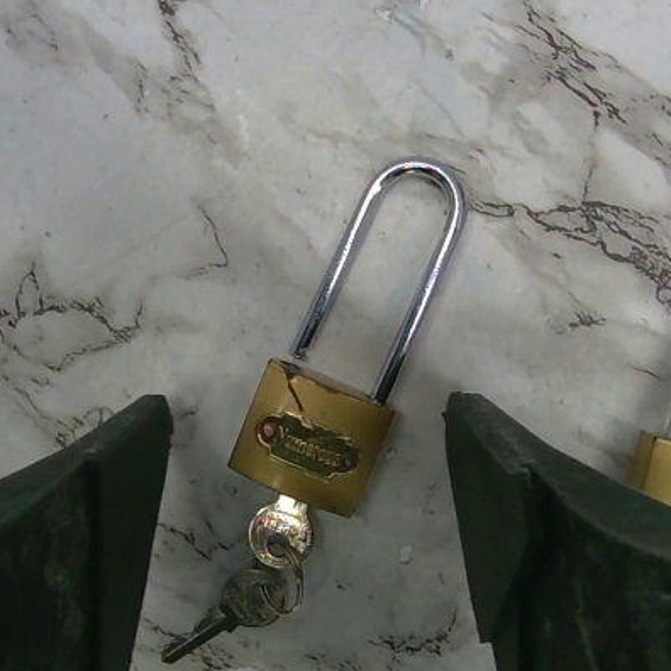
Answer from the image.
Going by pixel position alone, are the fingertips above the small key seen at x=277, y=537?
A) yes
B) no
A
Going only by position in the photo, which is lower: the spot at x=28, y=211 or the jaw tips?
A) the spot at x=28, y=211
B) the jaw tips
B
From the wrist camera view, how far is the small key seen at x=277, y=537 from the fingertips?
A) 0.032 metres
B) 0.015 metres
A
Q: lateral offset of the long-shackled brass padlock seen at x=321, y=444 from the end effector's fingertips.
right: 0.003 metres
